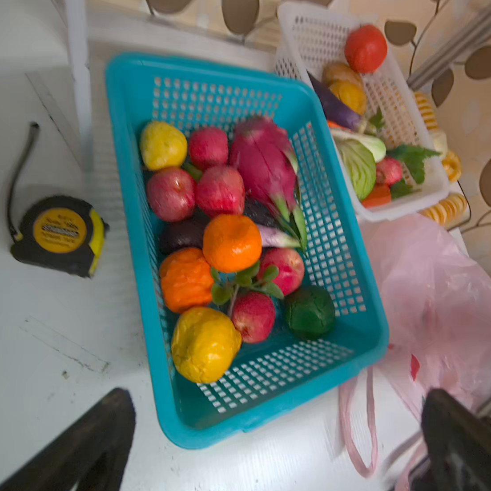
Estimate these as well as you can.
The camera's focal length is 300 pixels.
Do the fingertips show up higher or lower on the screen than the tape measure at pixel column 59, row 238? lower
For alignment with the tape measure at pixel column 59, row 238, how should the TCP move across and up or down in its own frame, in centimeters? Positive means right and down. (-20.7, 4.1)
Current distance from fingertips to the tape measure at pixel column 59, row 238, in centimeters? 28.7
